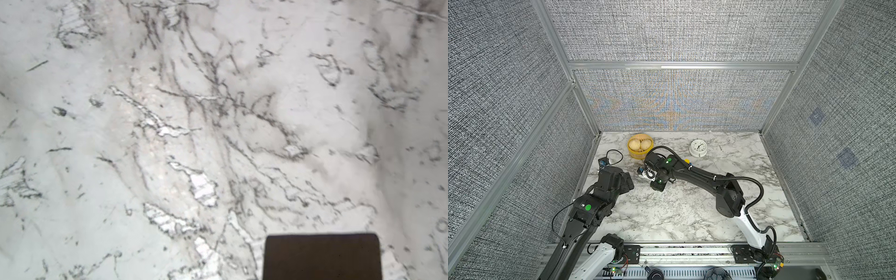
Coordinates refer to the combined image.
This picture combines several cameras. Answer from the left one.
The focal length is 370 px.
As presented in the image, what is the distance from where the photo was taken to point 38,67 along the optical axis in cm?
18.5

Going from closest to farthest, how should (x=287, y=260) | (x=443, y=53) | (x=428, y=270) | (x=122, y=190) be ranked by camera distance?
1. (x=287, y=260)
2. (x=443, y=53)
3. (x=428, y=270)
4. (x=122, y=190)

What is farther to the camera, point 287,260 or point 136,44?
point 136,44

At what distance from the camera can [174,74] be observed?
169 mm

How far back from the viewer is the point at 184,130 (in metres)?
0.173

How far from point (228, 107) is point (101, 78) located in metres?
0.056

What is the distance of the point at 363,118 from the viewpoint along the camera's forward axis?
0.150 metres

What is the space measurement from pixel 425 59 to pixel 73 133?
0.513 ft

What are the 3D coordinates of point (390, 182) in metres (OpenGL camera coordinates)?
(0.073, -0.018, -0.153)

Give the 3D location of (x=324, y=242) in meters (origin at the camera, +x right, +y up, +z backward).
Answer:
(0.026, -0.024, -0.094)

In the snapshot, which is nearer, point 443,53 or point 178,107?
point 443,53

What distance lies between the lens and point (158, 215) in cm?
18.5

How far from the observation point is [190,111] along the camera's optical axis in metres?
0.171

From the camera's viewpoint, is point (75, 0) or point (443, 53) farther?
point (75, 0)

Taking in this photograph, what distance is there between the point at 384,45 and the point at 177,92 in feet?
0.298

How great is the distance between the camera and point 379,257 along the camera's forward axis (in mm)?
89

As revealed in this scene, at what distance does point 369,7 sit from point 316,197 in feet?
0.266

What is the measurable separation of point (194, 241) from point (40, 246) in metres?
0.071

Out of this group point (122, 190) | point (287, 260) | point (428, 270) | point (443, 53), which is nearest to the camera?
point (287, 260)

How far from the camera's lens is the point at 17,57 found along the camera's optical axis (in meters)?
0.186

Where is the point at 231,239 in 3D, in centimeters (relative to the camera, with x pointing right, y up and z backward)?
(0.5, -4.2, -17.9)

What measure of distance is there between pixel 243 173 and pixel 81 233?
0.258ft

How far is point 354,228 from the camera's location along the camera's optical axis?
162 mm
